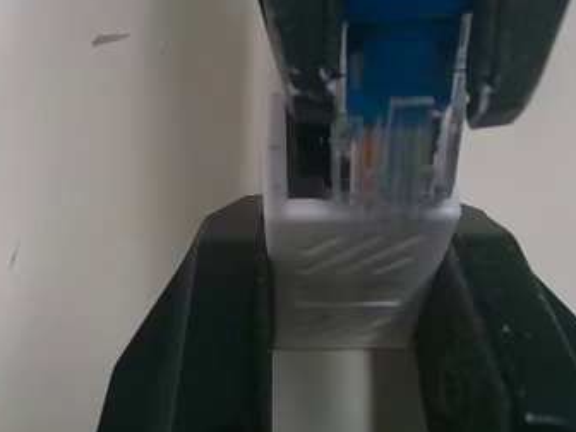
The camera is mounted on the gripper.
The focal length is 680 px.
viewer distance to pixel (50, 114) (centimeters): 12
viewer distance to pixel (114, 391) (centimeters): 6
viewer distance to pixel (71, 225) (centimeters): 11
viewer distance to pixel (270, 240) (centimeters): 7
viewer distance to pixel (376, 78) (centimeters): 6
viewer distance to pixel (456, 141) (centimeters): 6
